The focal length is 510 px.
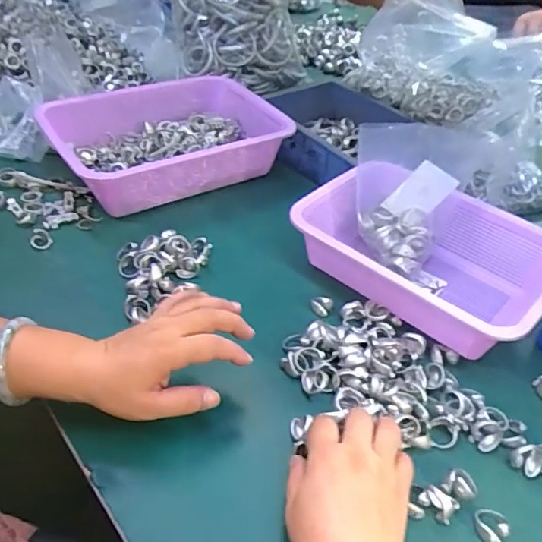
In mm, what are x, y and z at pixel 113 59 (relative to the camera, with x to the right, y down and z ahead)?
(-280, -375, 908)

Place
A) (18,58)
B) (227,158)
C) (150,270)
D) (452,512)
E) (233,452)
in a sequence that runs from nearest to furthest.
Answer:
(452,512) < (233,452) < (150,270) < (227,158) < (18,58)

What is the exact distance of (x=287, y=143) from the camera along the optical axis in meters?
0.749

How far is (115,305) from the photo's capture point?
53.3cm

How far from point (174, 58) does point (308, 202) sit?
499 millimetres

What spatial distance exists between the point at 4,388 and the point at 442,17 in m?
0.757

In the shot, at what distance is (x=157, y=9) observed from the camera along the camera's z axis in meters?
1.016

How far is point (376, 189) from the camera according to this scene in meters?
0.628

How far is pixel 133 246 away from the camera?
579mm

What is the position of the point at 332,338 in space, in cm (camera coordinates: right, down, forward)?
(6.0, 6.6, 49.5)

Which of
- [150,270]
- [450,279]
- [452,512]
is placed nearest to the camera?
[452,512]

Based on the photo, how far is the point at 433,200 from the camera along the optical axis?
0.582 meters

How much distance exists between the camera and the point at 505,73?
81.6 cm

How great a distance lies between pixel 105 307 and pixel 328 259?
24.0cm

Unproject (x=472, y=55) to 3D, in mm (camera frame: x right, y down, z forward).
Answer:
(325, -349, 826)

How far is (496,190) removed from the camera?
0.713 meters

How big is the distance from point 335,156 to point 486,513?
46.9 cm

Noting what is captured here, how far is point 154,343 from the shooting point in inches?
15.47

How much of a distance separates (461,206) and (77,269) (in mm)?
440

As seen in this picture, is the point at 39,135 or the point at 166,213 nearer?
the point at 166,213

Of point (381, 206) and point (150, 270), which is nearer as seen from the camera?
point (150, 270)

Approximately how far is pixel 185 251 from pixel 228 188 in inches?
6.92

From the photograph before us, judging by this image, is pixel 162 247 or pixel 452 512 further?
pixel 162 247
